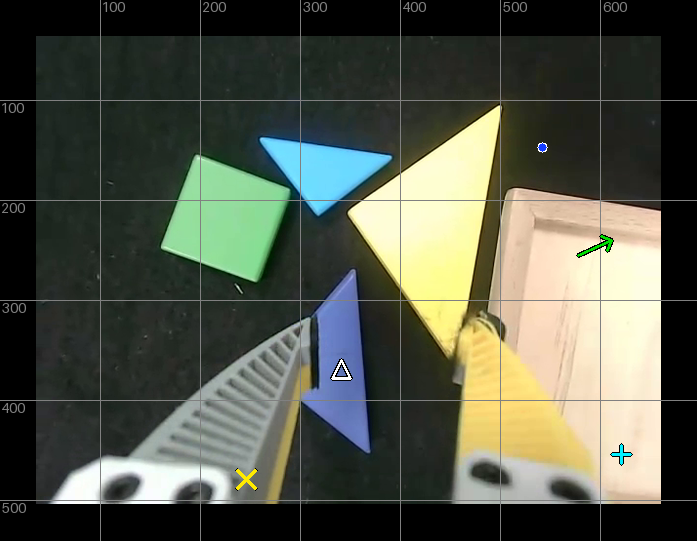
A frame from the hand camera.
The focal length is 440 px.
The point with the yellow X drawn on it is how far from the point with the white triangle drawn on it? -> 8.4 centimetres.
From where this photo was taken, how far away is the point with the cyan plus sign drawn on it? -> 16.7 centimetres.
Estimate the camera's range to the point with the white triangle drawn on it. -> 15.7 centimetres.
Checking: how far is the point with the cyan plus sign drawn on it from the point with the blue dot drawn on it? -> 11.9 centimetres.
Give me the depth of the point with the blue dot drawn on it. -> 16.6 centimetres.
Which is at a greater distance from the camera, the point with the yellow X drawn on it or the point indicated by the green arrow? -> The point indicated by the green arrow.
